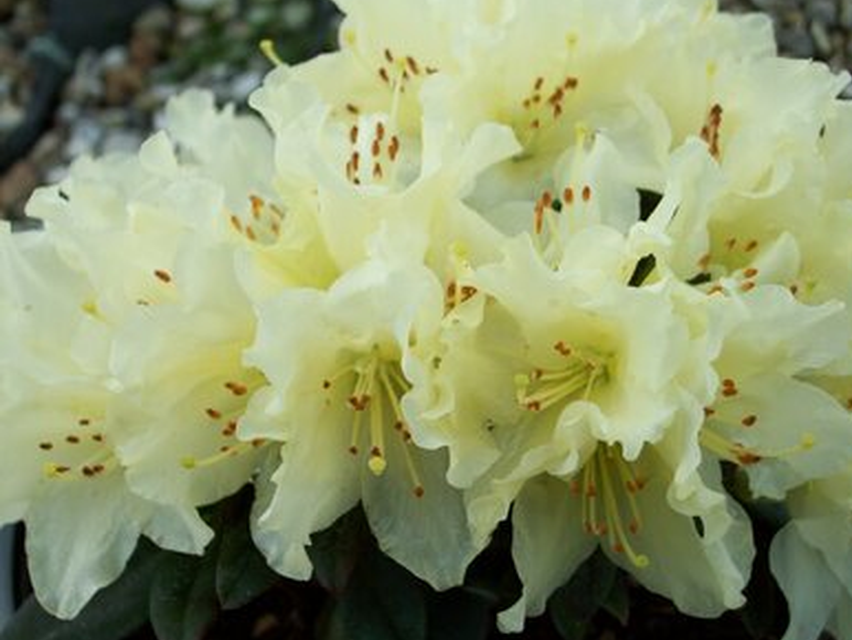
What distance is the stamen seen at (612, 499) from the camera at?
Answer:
~49.5 centimeters
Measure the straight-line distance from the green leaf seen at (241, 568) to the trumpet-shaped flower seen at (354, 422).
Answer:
~4.2 centimeters
